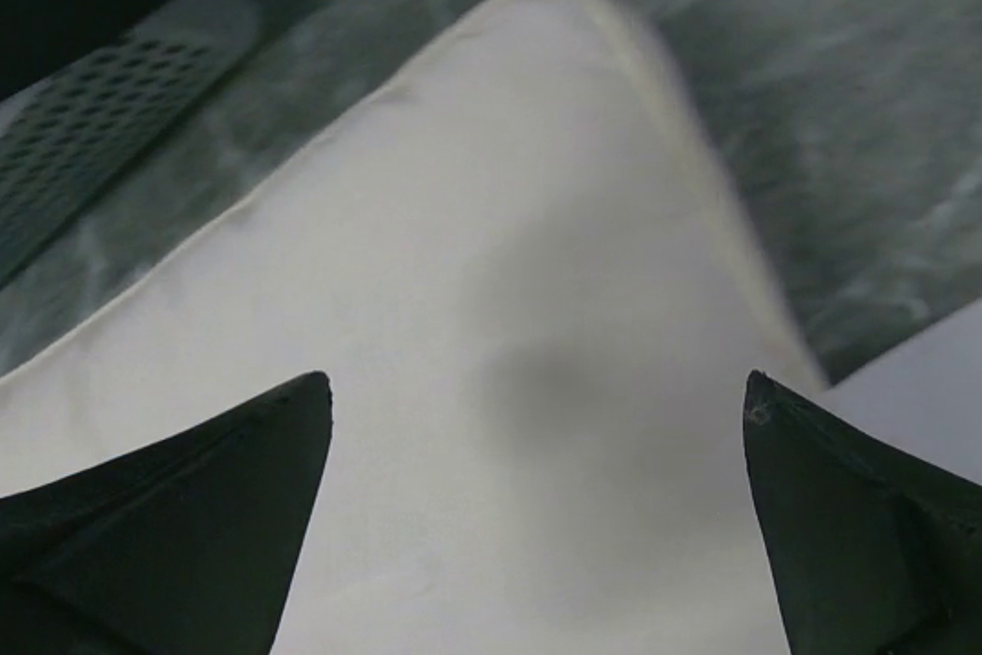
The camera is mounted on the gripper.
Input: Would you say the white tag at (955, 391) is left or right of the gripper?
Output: Right.
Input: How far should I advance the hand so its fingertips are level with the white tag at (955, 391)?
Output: ~0.05 m.
